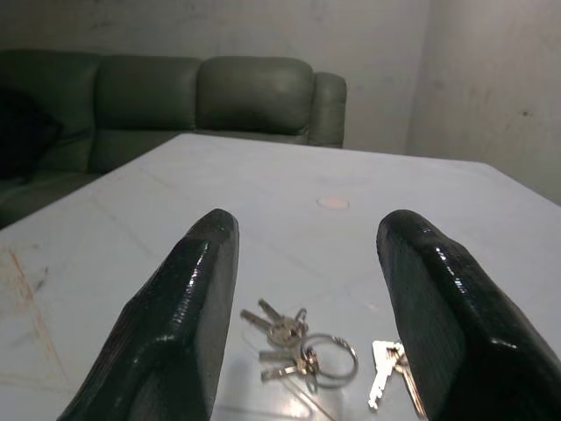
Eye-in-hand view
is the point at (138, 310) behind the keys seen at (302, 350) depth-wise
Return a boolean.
false
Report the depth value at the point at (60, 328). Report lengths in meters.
approximately 0.264 meters
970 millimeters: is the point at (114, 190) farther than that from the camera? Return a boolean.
false
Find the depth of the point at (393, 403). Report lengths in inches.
approximately 8.8 inches
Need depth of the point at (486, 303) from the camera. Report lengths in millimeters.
approximately 61 millimeters
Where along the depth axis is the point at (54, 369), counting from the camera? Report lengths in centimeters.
approximately 23.0 centimeters
